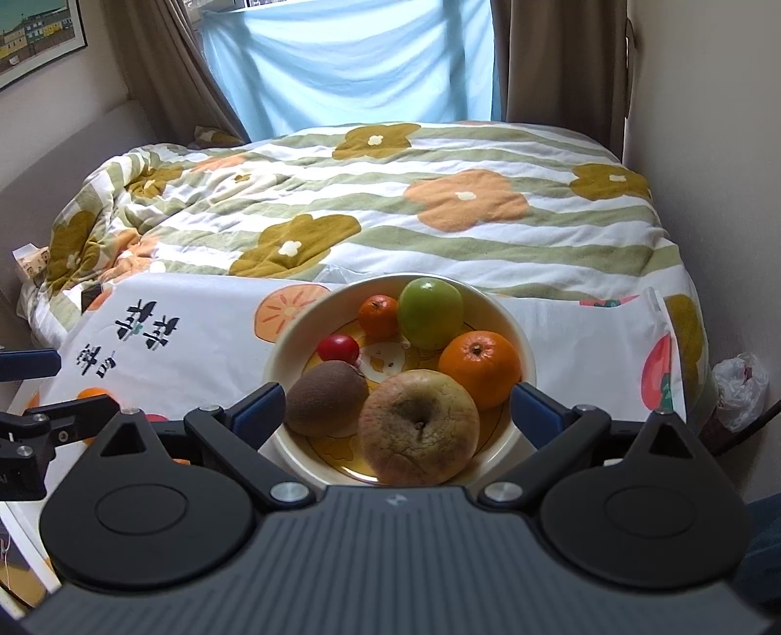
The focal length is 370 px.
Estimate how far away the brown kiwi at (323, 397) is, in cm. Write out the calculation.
Actual size ≈ 4.7 cm
Edges: (310, 369), (339, 429)
Size in the image = sqrt((339 - 310)^2 + (429 - 369)^2) = 67 px
Depth = focal length * actual size / size in the image = 370 * 4.7 / 67 = 26.0 cm
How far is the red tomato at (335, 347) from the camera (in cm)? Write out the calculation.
Actual size ≈ 3.5 cm
Edges: (318, 345), (360, 352)
Size in the image = sqrt((360 - 318)^2 + (352 - 345)^2) = 43 px
Depth = focal length * actual size / size in the image = 370 * 3.5 / 43 = 30.1 cm
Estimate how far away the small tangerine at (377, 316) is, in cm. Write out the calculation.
Actual size ≈ 3.9 cm
Edges: (377, 294), (377, 341)
Size in the image = 341 - 294 = 47 px
Depth = focal length * actual size / size in the image = 370 * 3.9 / 47 = 30.7 cm
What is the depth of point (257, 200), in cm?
97.0
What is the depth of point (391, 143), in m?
1.074
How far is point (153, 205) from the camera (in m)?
1.009
